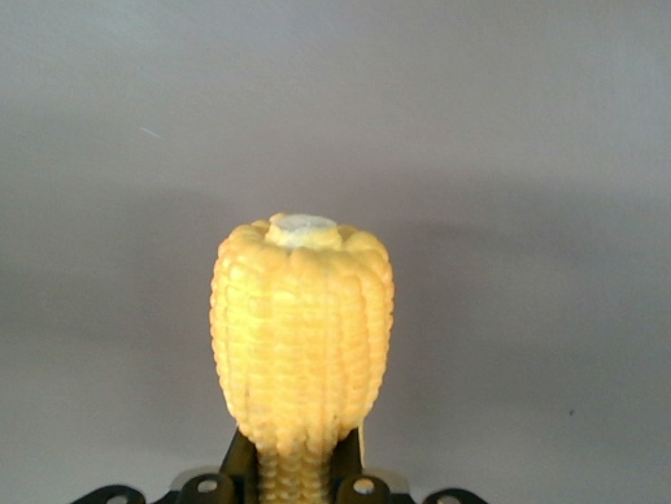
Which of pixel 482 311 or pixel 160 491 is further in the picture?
pixel 160 491

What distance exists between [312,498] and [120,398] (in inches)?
7.97

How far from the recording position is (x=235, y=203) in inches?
10.31

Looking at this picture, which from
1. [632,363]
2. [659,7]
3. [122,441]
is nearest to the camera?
[659,7]

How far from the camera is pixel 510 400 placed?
290 mm

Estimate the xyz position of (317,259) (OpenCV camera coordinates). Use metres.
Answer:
(-0.005, 0.002, 0.132)

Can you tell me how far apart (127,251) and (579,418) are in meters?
0.276

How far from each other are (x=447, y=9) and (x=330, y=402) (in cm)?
19.2

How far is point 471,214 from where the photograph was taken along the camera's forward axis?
0.261 metres

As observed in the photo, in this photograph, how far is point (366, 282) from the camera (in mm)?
137

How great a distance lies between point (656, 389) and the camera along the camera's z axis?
287 mm

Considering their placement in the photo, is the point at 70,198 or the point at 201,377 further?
the point at 201,377

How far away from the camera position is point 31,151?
0.842ft

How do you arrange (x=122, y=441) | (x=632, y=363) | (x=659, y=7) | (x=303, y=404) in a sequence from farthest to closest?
(x=122, y=441)
(x=632, y=363)
(x=659, y=7)
(x=303, y=404)

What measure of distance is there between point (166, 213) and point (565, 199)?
8.14 inches

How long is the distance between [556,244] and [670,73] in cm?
9.6

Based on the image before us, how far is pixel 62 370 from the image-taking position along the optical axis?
0.291m

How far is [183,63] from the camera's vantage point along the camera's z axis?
9.60 inches

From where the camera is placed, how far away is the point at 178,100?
9.79 inches

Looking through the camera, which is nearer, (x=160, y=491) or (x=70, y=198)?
(x=70, y=198)

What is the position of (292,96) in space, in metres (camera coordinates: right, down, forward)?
(-0.021, -0.076, 0.247)

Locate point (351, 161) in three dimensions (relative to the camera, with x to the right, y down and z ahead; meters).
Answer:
(0.008, -0.045, 0.255)

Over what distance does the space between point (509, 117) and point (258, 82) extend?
0.124 meters
